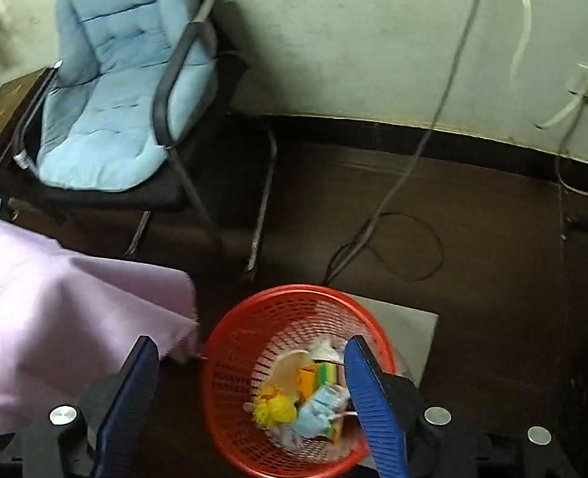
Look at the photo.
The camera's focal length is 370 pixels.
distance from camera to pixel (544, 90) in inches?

27.4 inches.

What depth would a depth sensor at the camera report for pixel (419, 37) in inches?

28.5 inches.

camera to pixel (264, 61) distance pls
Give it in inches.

36.9 inches.

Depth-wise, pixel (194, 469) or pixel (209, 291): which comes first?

Pixel (194, 469).

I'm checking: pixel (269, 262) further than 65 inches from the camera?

No.

